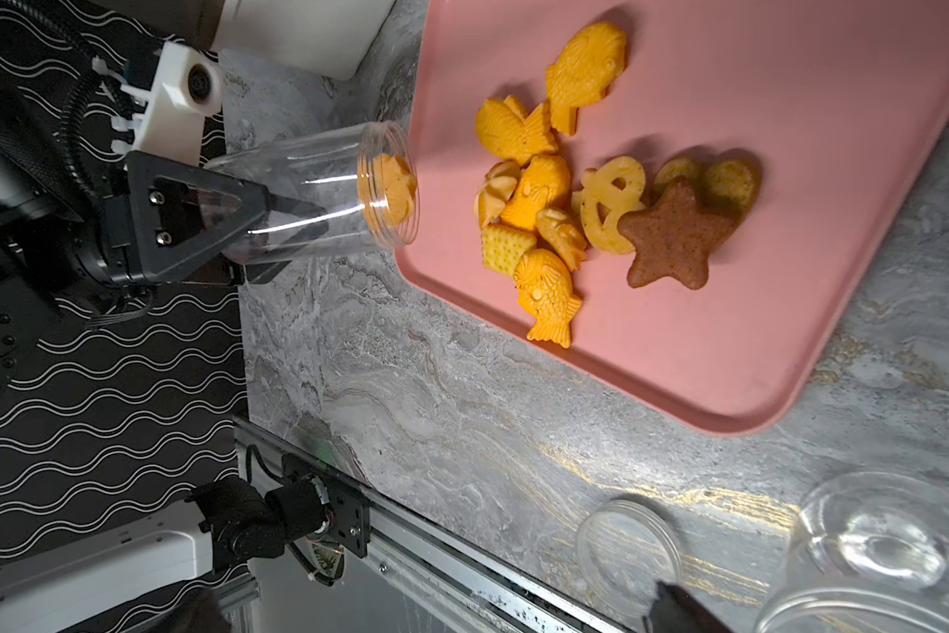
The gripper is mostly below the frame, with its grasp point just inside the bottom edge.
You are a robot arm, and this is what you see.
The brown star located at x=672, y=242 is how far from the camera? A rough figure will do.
Around 214 mm.
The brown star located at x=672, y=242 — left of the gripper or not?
no
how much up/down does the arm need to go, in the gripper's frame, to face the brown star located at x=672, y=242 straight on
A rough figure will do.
A correction of 42 mm up.
